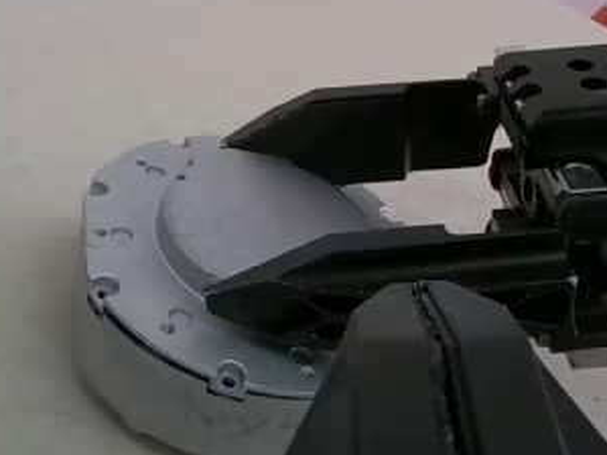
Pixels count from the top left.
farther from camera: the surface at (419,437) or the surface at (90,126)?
surface at (90,126)
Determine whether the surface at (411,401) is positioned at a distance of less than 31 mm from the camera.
Nope.
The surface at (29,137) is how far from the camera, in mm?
269
